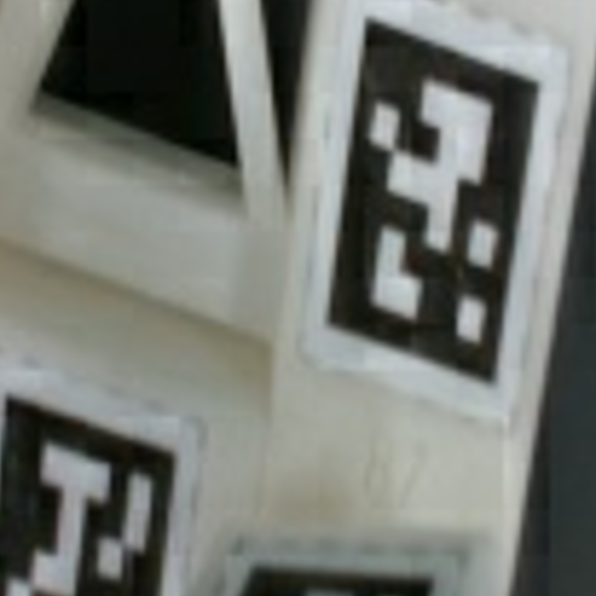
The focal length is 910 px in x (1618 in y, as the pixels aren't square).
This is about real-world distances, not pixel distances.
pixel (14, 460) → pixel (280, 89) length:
10.3 centimeters.
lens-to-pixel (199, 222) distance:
11.4 centimeters.
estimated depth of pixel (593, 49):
10.5 centimeters.
